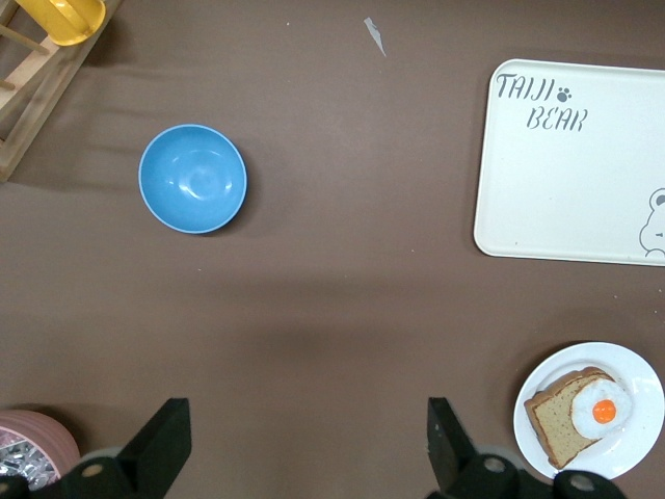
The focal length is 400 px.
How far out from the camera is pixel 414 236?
0.572 meters

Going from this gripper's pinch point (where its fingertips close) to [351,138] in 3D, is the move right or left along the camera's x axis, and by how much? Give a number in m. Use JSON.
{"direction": "right", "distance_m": 0.032}

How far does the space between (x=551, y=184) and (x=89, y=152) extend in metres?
0.643

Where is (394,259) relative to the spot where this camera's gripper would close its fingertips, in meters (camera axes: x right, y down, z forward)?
(0.094, -0.055, 0.412)

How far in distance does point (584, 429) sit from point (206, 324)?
0.567 m

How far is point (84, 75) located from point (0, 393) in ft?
1.562

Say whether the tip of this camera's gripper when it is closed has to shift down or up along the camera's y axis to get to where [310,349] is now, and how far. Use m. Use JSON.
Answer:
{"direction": "down", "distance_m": 0.078}

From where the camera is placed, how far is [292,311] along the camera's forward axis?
583mm

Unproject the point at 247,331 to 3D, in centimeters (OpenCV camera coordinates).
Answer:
(-12.8, 11.2, 58.5)

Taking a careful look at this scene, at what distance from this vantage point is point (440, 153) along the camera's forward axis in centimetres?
55.8

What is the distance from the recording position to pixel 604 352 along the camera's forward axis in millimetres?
580

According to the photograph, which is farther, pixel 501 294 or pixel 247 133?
pixel 501 294

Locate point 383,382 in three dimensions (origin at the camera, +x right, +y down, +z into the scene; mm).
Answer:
(72, 191, 600)

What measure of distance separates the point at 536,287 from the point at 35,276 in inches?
28.41

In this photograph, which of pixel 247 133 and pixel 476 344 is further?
pixel 476 344

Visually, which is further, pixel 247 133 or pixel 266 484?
pixel 266 484

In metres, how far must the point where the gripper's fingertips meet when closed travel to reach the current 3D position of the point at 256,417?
0.488

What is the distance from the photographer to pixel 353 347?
59.2 cm

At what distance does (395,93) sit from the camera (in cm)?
54.6

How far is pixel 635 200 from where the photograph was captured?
57.0 centimetres

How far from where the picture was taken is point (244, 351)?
0.589 metres

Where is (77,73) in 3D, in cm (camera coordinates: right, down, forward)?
(-34.5, -24.2, 53.3)

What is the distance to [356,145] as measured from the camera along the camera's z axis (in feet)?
1.817

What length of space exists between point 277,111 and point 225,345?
34.0 cm

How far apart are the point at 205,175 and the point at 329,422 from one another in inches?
15.88
